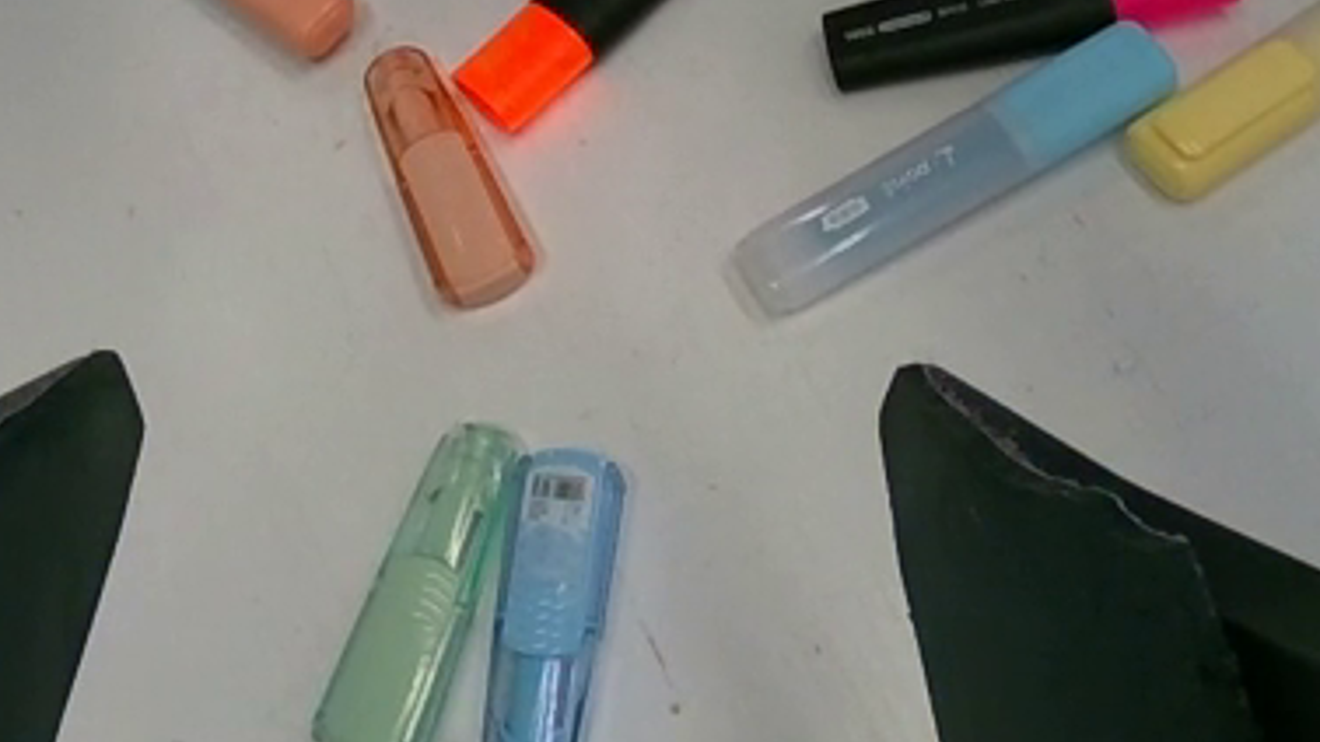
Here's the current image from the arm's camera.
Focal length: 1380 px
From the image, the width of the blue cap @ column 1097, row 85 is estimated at 2 cm.
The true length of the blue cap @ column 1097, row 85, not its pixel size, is 4 cm.
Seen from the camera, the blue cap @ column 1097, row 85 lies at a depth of 34 cm.
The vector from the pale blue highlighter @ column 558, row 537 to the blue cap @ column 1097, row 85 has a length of 17 cm.
